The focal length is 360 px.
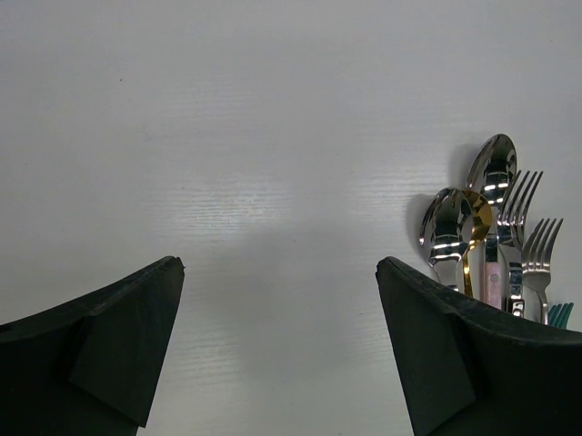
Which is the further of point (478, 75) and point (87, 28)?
point (478, 75)

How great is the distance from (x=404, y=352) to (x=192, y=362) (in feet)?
0.607

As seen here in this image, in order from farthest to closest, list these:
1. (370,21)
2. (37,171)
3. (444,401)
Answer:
(370,21) → (37,171) → (444,401)

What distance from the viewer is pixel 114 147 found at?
0.253 meters

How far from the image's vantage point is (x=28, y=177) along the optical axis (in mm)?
246

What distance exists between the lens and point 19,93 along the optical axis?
0.811 ft

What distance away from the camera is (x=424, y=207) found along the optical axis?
0.274 metres

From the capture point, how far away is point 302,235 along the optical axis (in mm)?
264

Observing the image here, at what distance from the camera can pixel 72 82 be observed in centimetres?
25.1

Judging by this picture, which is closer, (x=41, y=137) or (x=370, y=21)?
(x=41, y=137)

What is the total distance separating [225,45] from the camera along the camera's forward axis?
0.262 meters

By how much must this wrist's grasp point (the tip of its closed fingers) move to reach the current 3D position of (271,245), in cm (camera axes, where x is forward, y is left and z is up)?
(11.2, 1.0, 0.0)

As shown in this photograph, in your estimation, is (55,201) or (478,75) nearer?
(55,201)

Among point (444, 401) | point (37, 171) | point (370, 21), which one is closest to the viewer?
point (444, 401)

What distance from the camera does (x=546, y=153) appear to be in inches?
11.22

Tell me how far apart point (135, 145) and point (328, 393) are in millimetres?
230

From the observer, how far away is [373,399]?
26.6 centimetres

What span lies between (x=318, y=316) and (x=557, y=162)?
0.230 m

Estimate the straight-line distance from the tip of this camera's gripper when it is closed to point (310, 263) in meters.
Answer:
0.117

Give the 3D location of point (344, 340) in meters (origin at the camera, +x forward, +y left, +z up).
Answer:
(0.265, -0.038, -0.088)

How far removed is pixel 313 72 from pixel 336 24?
0.139ft

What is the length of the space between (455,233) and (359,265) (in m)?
0.072

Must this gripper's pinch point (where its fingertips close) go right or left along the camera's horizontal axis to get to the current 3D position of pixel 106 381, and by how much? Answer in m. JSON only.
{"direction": "left", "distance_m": 0.042}

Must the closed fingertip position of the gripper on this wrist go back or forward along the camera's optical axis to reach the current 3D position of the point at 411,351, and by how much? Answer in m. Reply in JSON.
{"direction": "back", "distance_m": 0.039}

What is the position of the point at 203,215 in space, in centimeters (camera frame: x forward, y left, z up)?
(25.8, 6.5, 0.5)

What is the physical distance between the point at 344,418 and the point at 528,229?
0.678 feet

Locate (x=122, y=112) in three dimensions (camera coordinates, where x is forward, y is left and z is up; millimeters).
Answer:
(254, 123, 80)
